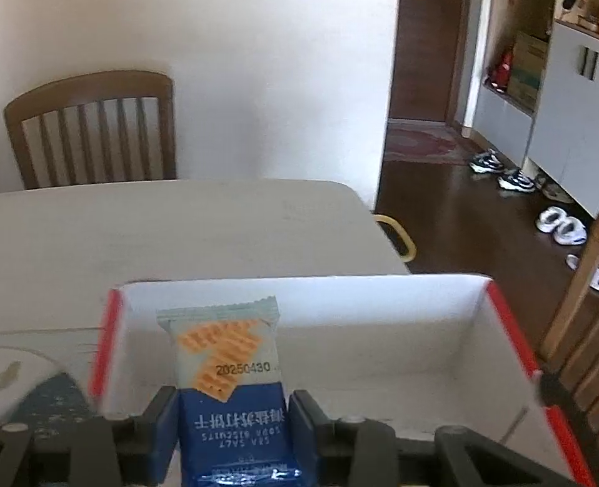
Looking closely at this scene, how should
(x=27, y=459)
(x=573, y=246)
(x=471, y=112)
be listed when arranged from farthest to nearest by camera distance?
1. (x=471, y=112)
2. (x=573, y=246)
3. (x=27, y=459)

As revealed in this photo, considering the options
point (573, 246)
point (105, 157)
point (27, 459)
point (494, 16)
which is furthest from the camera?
point (494, 16)

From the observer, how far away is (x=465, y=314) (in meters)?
0.351

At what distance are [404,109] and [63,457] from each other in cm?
308.6

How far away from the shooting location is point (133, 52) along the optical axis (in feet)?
3.559

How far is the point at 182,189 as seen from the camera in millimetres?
624

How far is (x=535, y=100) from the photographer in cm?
219.4

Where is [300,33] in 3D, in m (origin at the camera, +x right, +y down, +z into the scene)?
(0.016, -0.548, 1.136)

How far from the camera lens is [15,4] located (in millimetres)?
926

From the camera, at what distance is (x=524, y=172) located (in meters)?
2.355

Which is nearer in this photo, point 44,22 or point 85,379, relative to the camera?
point 85,379

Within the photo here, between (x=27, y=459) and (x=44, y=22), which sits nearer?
(x=27, y=459)

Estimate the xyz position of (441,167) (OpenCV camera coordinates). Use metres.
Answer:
(0.793, -0.431, 2.510)

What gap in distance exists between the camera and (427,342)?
14.32 inches

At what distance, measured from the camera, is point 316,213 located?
0.591m

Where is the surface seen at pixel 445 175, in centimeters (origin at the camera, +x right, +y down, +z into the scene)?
(78.9, -37.1, 242.5)

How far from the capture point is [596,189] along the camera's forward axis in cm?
181.0

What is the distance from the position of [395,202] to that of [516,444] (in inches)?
76.09

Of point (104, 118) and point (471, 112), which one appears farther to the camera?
point (471, 112)

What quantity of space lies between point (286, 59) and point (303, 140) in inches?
9.70

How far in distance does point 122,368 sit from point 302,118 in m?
1.089

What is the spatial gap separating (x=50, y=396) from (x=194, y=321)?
0.851 feet

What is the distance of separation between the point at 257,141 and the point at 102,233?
819mm
